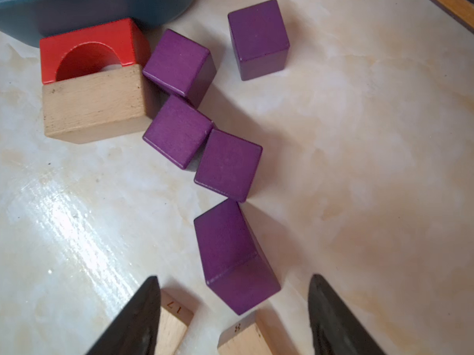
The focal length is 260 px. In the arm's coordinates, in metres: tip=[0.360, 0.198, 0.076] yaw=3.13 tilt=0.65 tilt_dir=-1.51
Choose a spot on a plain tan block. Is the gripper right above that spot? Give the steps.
Plain tan block: pixel (101, 105)
Spot straight below the gripper: (236, 266)
Error right in the image ≈ -0.076 m
Error up in the image ≈ 0.077 m
Image right, in the arm's axes = (cos(yaw), sin(yaw)) = (cos(3.13), sin(3.13)) = (-1.000, 0.012)
Image up, in the arm's axes = (-sin(yaw), cos(yaw)) = (-0.012, -1.000)
Move = error right × image right + error up × image up = -0.076 × (-1.000, 0.012) + 0.077 × (-0.012, -1.000) = (0.075, -0.078) m
Goal = tip + move = (0.360, 0.198) + (0.075, -0.078) = (0.435, 0.120) m
Length of the move = √(0.075² + (-0.078)²) = 0.108 m
Lined up (within 0.02 m)? 0.108 ≥ 0.02, so no
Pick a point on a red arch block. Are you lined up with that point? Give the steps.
Red arch block: pixel (74, 53)
Spot straight below the gripper: (236, 266)
Error right in the image ≈ -0.097 m
Error up in the image ≈ 0.109 m
Image right, in the arm's axes = (cos(yaw), sin(yaw)) = (cos(3.13), sin(3.13)) = (-1.000, 0.012)
Image up, in the arm's axes = (-sin(yaw), cos(yaw)) = (-0.012, -1.000)
Move = error right × image right + error up × image up = -0.097 × (-1.000, 0.012) + 0.109 × (-0.012, -1.000) = (0.096, -0.110) m
Goal = tip + move = (0.360, 0.198) + (0.096, -0.110) = (0.456, 0.088) m
Length of the move = √(0.096² + (-0.110)²) = 0.146 m
Lined up (within 0.02 m)? 0.146 ≥ 0.02, so no
